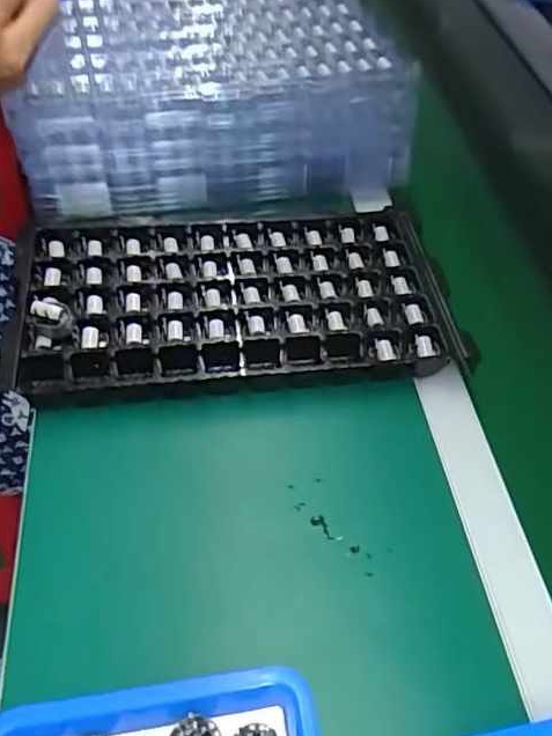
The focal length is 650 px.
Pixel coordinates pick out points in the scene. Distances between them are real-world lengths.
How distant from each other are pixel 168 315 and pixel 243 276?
0.261 ft

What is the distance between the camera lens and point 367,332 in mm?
529

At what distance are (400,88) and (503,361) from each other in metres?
0.870

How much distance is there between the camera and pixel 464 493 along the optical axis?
17.69 inches

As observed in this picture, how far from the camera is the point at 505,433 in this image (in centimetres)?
134.7

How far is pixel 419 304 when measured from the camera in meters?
0.551

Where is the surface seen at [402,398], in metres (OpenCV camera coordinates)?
(0.100, 0.025, 0.503)

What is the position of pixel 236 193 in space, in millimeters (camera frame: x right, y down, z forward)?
(-35, -165, 657)

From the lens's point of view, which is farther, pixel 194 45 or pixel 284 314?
pixel 194 45

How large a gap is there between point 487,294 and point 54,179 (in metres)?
0.994

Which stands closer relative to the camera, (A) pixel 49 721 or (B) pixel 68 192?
(A) pixel 49 721

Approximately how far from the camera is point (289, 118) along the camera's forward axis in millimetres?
629

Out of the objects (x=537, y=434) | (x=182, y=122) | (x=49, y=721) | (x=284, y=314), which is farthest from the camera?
(x=537, y=434)

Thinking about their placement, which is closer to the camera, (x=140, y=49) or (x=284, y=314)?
(x=284, y=314)

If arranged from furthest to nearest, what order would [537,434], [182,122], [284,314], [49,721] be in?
[537,434], [182,122], [284,314], [49,721]

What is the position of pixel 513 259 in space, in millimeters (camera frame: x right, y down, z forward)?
(495, -222, 1348)

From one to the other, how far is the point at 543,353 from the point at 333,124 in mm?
902

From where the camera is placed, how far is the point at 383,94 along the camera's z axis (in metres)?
0.645

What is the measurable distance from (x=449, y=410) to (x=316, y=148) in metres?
0.301

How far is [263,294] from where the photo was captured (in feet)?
1.857

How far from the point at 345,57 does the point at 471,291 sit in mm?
824

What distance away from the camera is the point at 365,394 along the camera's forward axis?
517 millimetres

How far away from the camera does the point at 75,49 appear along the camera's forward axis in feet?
2.096
